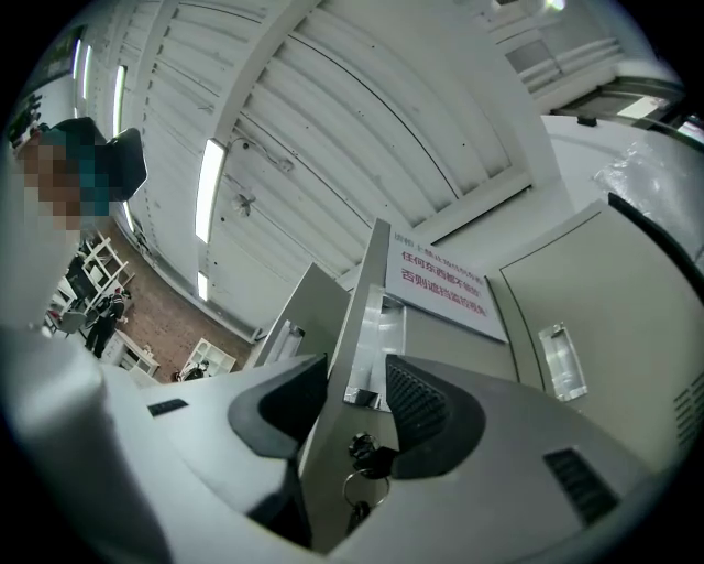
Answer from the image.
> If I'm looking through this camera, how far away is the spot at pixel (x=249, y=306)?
approximately 3.32 m
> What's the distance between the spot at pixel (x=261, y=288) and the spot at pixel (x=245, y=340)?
approximately 2.57 m
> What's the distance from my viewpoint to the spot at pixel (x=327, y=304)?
approximately 0.36 m
